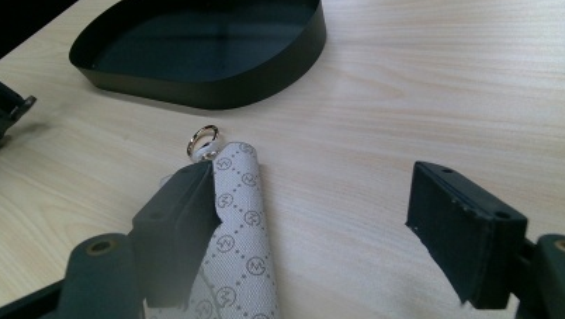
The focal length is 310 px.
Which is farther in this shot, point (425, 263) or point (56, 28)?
point (56, 28)

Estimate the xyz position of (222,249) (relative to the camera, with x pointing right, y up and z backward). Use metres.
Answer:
(-0.028, -0.042, -0.141)

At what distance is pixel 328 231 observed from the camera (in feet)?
0.527

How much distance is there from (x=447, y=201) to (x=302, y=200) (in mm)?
104

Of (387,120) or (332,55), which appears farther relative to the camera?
(332,55)

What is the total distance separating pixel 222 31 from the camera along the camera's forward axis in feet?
1.033

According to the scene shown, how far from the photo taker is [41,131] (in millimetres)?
311

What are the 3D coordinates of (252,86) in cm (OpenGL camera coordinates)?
(-2.2, 5.4, -22.5)

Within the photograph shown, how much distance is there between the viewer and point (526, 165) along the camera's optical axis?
150mm

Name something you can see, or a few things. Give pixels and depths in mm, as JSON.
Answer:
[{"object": "patterned key pouch", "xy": [234, 239], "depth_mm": 144}]

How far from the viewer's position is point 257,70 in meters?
0.217

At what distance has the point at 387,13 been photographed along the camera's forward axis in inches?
10.10

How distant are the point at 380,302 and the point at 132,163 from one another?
7.87 inches

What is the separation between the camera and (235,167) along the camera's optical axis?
0.171 metres

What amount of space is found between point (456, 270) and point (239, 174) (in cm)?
11.6

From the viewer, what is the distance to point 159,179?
220mm

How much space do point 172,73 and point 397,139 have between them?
223 millimetres

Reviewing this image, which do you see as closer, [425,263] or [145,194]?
[425,263]
